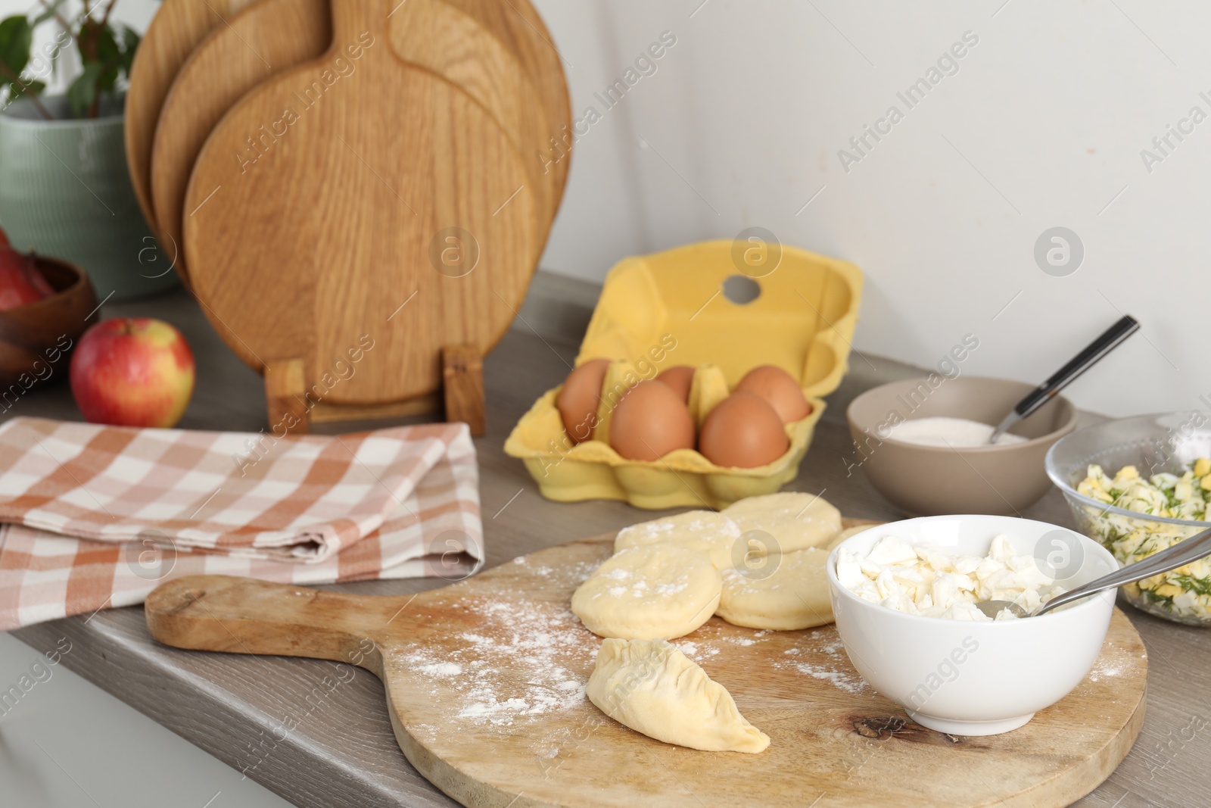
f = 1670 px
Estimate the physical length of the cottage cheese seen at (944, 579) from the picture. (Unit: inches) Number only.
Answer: 4.0
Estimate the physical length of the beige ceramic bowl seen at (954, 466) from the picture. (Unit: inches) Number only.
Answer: 4.6
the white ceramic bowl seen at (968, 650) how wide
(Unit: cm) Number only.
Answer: 11.4
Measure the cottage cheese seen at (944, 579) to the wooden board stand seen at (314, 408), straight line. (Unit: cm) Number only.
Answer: 50.2
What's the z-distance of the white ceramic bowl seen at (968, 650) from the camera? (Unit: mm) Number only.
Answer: 695
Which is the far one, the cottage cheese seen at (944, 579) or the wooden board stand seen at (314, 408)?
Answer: wooden board stand
